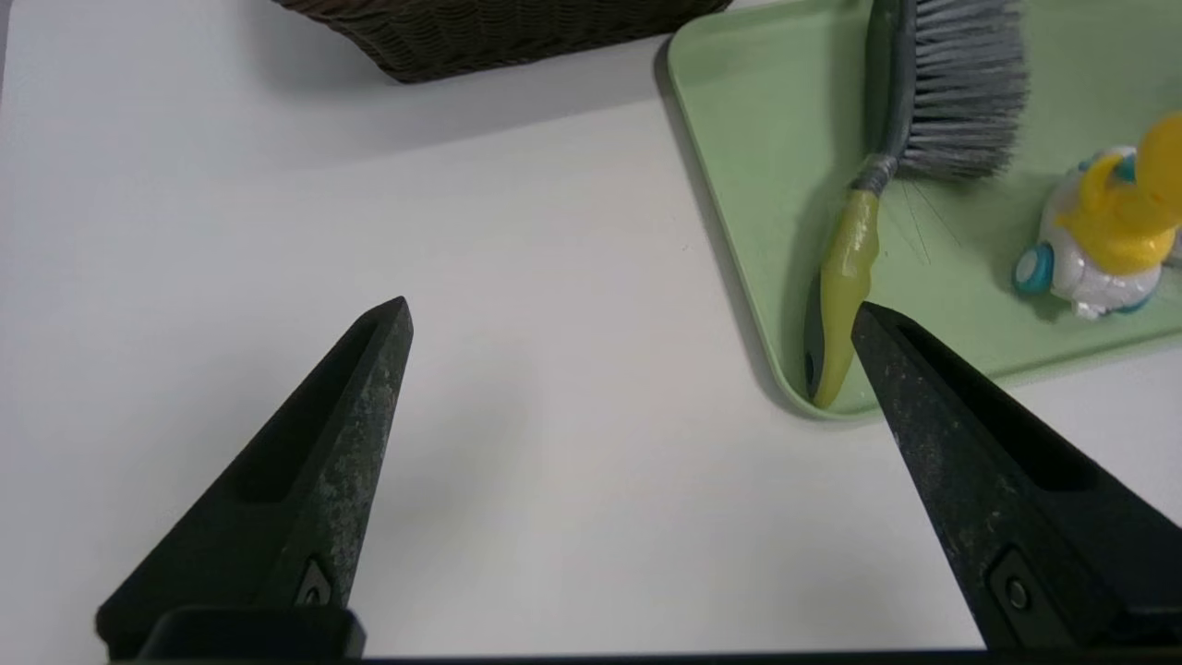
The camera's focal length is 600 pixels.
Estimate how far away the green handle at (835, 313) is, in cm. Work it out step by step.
Physical size ≈ 11.6 cm
Opposite edges: (814, 402), (865, 191)
Size in pixels = √((865 − 814)² + (402 − 191)²) = 217 px
Distance = focal length × physical size / size in pixels = 600 × 11.6 / 217 = 32.1 cm
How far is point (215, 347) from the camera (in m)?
0.331
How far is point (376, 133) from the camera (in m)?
0.374
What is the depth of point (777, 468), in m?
0.302
